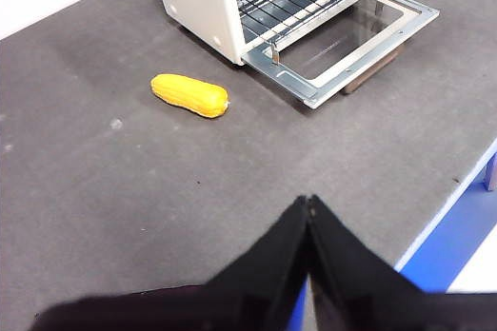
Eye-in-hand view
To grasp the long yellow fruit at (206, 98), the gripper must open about 4cm.
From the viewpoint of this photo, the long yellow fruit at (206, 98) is 60cm away.
